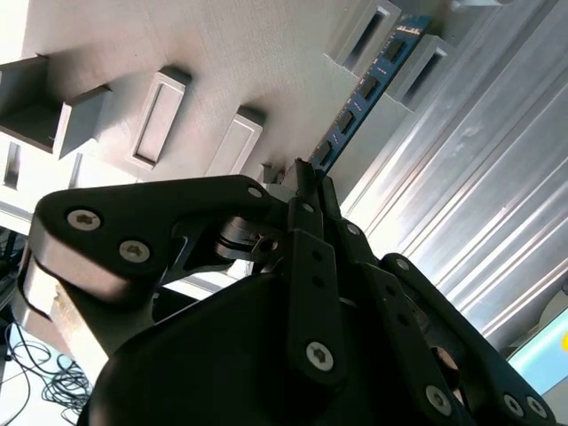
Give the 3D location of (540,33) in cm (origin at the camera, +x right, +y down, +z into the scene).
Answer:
(14.3, -9.8, 19.3)

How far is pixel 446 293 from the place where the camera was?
29.2 centimetres

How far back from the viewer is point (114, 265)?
0.070m

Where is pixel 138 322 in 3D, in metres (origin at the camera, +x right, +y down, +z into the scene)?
(-0.030, 0.024, 0.073)

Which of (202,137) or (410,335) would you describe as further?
(202,137)

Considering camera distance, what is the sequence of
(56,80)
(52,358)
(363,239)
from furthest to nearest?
(52,358)
(56,80)
(363,239)

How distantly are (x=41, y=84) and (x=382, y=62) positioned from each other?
0.185m

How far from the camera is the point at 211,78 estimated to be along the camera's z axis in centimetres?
19.8

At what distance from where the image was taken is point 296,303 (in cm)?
7.6

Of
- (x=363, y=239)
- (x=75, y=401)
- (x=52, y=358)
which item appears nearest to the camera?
(x=363, y=239)

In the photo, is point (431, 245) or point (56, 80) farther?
point (431, 245)

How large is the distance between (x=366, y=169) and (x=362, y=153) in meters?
0.011

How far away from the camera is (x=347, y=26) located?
0.182 metres

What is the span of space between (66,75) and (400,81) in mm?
186

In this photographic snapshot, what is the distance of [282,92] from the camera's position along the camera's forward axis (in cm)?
20.2

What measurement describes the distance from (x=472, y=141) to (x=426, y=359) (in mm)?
190

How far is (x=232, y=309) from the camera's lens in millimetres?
76

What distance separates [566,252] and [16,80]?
380mm

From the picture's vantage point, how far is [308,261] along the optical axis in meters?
0.091

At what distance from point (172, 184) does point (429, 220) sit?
207mm

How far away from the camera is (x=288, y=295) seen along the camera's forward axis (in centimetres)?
7.8

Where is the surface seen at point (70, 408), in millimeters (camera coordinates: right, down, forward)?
(-972, 908, 1588)
